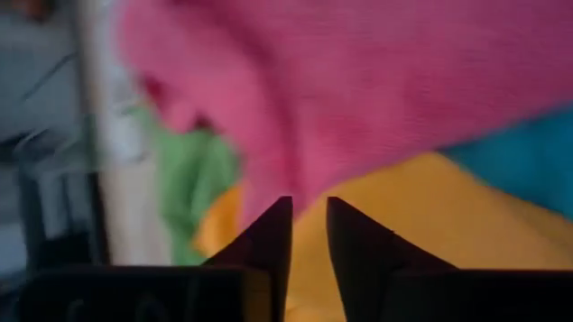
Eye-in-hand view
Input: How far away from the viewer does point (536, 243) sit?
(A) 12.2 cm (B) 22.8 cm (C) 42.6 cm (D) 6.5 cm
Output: (A)
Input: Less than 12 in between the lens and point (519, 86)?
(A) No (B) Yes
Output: (B)
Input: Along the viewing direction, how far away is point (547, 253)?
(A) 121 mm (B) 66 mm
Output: (A)
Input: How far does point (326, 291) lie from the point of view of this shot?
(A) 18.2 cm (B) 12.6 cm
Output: (A)
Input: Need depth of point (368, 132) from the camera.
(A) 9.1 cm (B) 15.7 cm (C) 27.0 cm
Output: (B)
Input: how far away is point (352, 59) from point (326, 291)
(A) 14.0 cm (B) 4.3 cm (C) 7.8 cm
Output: (A)
